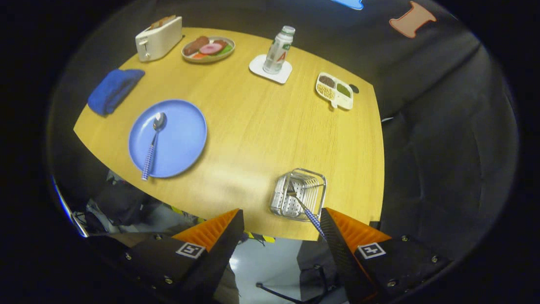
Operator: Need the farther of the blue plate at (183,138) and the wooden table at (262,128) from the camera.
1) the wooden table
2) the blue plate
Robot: 1
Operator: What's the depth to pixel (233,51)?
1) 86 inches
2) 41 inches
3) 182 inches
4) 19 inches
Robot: 4
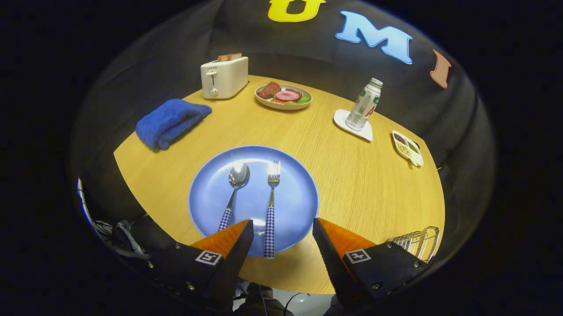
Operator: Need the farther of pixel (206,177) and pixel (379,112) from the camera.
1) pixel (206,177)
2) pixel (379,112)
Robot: 2
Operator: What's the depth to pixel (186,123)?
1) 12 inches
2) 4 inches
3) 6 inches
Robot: 1
